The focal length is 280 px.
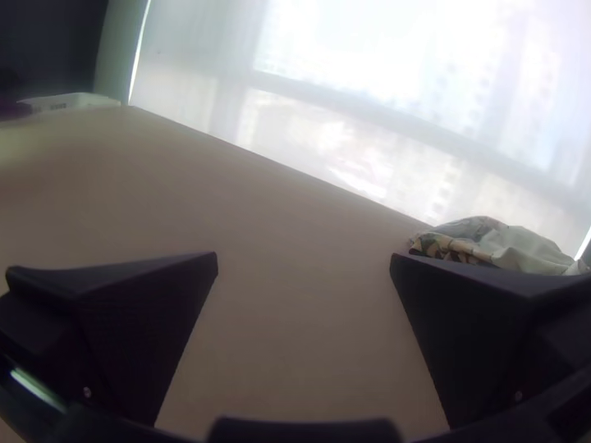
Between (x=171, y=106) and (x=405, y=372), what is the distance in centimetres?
116.6

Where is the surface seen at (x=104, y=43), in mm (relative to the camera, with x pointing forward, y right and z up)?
(1159, -1188, 1024)

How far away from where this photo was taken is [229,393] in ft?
0.560

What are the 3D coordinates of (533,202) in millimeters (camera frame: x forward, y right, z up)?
(551, 628, 29)

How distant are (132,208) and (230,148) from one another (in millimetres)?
357

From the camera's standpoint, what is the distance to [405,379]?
206 mm

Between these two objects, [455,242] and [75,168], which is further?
[75,168]

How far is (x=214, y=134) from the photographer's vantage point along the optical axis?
94.6 cm

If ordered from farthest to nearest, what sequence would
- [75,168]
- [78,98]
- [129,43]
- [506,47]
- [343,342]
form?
[129,43], [78,98], [506,47], [75,168], [343,342]

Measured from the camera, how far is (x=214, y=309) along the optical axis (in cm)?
23.7

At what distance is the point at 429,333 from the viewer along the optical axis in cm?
7.6

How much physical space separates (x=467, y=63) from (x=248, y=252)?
0.669 meters

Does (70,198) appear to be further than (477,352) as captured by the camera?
Yes

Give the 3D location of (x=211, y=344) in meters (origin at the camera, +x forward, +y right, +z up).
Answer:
(0.204, -0.067, -0.100)

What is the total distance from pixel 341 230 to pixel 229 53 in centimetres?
75.4

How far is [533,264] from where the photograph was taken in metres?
0.219

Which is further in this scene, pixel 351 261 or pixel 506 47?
pixel 506 47

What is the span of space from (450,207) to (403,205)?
13.2 centimetres

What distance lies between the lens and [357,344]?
23.6cm

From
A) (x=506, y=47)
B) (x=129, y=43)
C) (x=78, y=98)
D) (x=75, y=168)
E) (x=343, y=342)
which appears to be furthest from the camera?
(x=129, y=43)

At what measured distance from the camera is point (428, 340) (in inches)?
3.01

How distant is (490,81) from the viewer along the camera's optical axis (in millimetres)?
511

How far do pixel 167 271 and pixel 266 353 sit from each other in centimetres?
16.6
